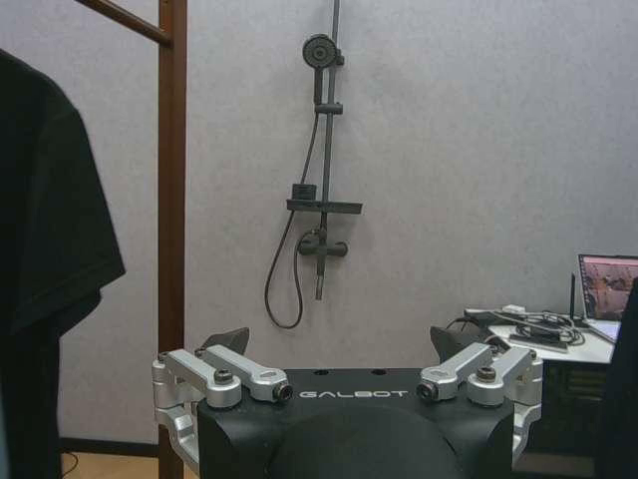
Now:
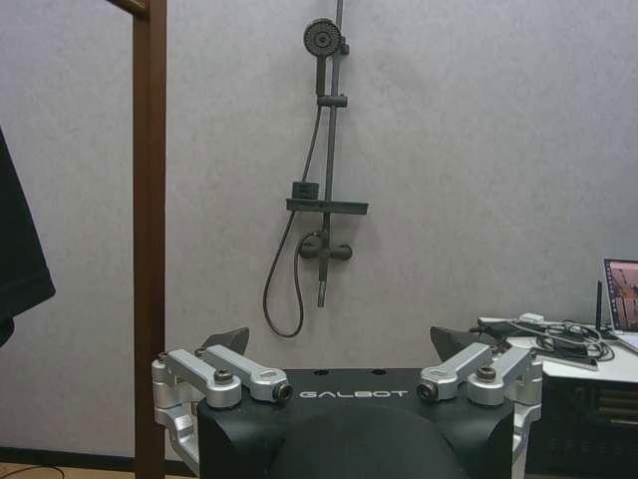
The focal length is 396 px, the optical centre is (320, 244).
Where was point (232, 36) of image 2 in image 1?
[235, 48]
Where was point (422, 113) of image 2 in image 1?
[412, 119]
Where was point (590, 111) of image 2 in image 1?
[567, 118]
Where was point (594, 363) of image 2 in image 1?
[565, 347]
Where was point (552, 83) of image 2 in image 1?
[532, 92]
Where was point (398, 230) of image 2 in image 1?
[390, 228]
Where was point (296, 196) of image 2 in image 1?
[295, 196]
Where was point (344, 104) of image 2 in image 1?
[340, 111]
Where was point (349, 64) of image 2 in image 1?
[344, 74]
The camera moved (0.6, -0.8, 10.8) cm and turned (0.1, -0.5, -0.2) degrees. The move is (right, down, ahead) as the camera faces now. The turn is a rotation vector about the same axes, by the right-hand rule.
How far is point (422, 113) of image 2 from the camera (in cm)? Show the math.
Match in image 1: (412, 119)
Lens distortion: small
With the camera's turn undone = (412, 119) rotated by (-0.1, 0.5, 0.2) degrees = (416, 120)
Disparity in y = 120 - 113 = 7 px, too small to triangulate
Depth ~ 141.1 cm
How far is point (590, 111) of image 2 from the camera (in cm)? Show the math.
Match in image 1: (567, 118)
Lens distortion: small
With the camera's turn undone = (567, 118) rotated by (-0.1, 0.5, 0.2) degrees = (572, 119)
Disparity in x = 572 - 590 = -18 px
Pixels from centre = 572 - 320 = 252 px
Depth = (focal length * move right - pixels from centre * move ahead) / disparity = (396 * 0.6 - 252 * 10.8) / (-18) = (237.6 - 2721.6) / (-18) = -2484 / (-18) = 138.0 cm
